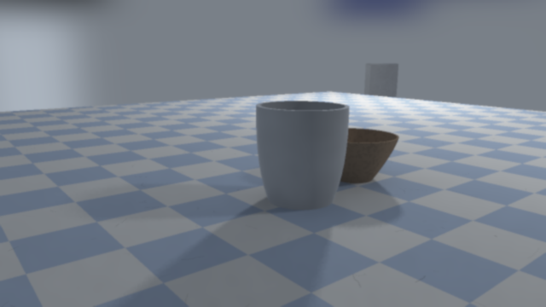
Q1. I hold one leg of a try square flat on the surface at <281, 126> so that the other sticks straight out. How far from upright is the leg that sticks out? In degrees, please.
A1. 89°

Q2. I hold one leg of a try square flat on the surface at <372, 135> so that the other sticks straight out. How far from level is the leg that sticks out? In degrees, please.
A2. 19°

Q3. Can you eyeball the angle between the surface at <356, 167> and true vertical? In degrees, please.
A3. 29°

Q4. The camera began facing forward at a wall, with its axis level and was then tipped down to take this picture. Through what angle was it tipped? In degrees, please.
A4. 13°

